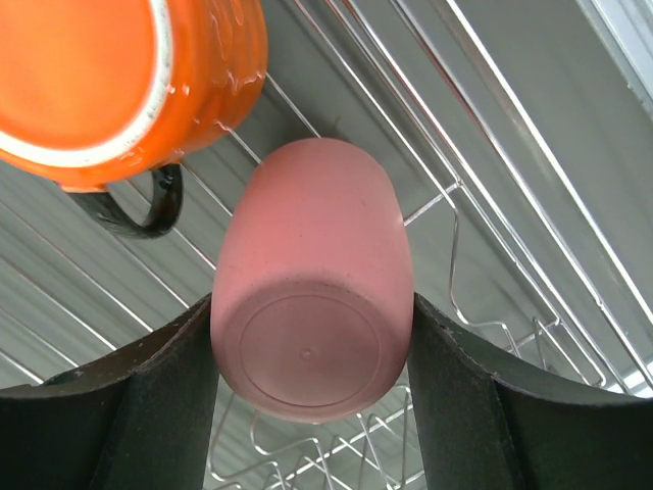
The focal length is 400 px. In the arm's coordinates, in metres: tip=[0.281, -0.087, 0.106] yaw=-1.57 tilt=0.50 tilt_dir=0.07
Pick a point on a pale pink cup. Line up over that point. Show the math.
Pale pink cup: at (311, 315)
Going straight down, the gripper lands at: (316, 302)
Gap right in the image ≈ 0.001 m
Gap up in the image ≈ 0.020 m, after correcting for the viewing angle (in raw pixels, the point is below the landing spot)
Image right, in the arm's axes = (cos(yaw), sin(yaw)) = (cos(-1.57), sin(-1.57)) = (0.001, -1.000)
Image up, in the arm's axes = (-sin(yaw), cos(yaw)) = (1.000, 0.001)
Move = gap right · image right + gap up · image up = 0.001 · (0.001, -1.000) + 0.020 · (1.000, 0.001) = (0.020, -0.001) m
Goal = tip + move = (0.281, -0.087) + (0.020, -0.001) = (0.301, -0.088) m
Distance to move = √(0.020² + (-0.001)²) = 0.02002 m
Already lined up (within 0.02 m)? 0.02002 ≥ 0.02, so no
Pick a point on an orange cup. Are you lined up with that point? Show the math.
Orange cup: at (112, 82)
Going straight down, the gripper lands at: (316, 302)
Gap right in the image ≈ -0.052 m
Gap up in the image ≈ 0.076 m
Image right, in the arm's axes = (cos(yaw), sin(yaw)) = (cos(-1.57), sin(-1.57)) = (0.001, -1.000)
Image up, in the arm's axes = (-sin(yaw), cos(yaw)) = (1.000, 0.001)
Move = gap right · image right + gap up · image up = -0.052 · (0.001, -1.000) + 0.076 · (1.000, 0.001) = (0.076, 0.052) m
Goal = tip + move = (0.281, -0.087) + (0.076, 0.052) = (0.357, -0.035) m
Distance to move = √(0.076² + 0.052²) = 0.092 m
Lined up (within 0.02 m)? 0.092 ≥ 0.02, so no
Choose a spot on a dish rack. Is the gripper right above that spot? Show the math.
Dish rack: at (460, 204)
Going straight down, the gripper lands at: (316, 302)
Gap right in the image ≈ 0.078 m
Gap up in the image ≈ 0.014 m
Image right, in the arm's axes = (cos(yaw), sin(yaw)) = (cos(-1.57), sin(-1.57)) = (0.001, -1.000)
Image up, in the arm's axes = (-sin(yaw), cos(yaw)) = (1.000, 0.001)
Move = gap right · image right + gap up · image up = 0.078 · (0.001, -1.000) + 0.014 · (1.000, 0.001) = (0.014, -0.078) m
Goal = tip + move = (0.281, -0.087) + (0.014, -0.078) = (0.295, -0.165) m
Distance to move = √(0.014² + (-0.078)²) = 0.079 m
Lined up (within 0.02 m)? 0.079 ≥ 0.02, so no
